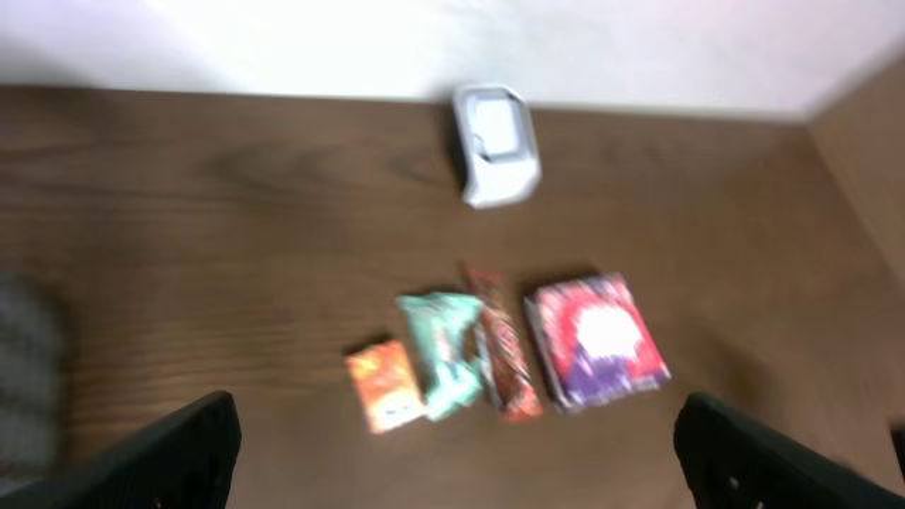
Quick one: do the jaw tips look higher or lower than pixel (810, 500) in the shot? higher
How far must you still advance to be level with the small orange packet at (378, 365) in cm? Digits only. 27.3
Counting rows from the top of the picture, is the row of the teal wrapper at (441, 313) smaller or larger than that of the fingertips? smaller
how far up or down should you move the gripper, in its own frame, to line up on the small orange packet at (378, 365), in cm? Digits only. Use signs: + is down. 21.2
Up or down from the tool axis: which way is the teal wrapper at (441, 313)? down
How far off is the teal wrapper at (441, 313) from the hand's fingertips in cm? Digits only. 36.8
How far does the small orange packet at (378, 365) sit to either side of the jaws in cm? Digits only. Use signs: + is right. -7.4
